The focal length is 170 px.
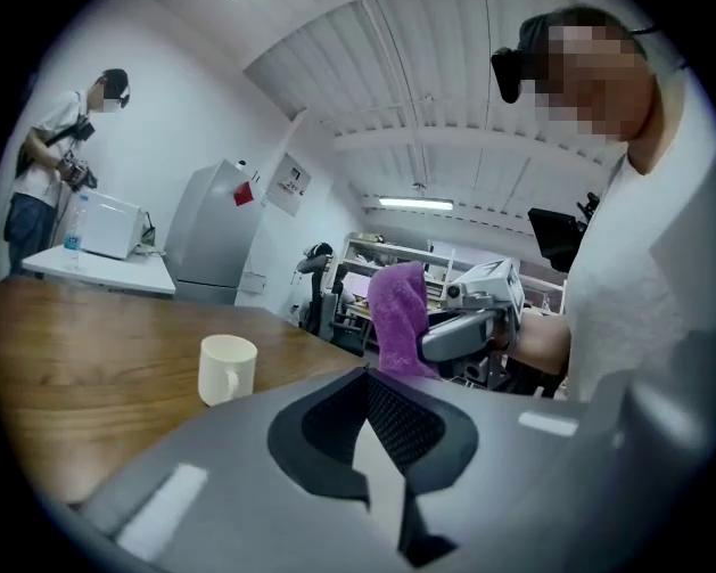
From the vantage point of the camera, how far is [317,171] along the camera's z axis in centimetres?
218.4

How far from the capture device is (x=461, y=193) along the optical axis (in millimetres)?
2571

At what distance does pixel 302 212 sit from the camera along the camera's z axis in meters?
2.21

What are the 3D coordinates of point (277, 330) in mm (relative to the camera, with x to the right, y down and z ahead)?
(-306, 168, 610)

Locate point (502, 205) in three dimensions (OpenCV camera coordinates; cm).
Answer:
(262.6, -147.7, 237.2)

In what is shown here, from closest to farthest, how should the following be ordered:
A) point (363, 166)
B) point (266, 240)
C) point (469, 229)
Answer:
point (266, 240) → point (363, 166) → point (469, 229)

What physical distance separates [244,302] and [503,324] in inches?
87.13

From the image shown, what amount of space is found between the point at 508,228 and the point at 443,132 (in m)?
2.68

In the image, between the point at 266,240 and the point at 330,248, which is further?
the point at 266,240

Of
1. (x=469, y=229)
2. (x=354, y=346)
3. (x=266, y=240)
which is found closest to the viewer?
(x=354, y=346)

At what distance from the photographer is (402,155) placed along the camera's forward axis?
221.2cm

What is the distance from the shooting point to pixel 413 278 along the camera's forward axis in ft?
0.43

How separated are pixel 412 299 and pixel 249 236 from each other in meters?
1.61

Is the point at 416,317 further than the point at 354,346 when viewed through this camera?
No

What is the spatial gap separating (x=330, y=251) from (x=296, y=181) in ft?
4.08

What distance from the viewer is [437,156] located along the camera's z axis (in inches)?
78.72

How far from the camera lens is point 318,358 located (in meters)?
0.51

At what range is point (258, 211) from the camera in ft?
4.36

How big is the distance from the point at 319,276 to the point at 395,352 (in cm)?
146.2

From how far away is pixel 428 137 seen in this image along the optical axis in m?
1.57

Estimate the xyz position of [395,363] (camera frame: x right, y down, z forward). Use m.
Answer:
(0.029, 0.061, 0.127)

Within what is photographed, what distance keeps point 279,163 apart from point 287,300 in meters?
1.80

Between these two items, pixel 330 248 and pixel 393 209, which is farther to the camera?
pixel 393 209
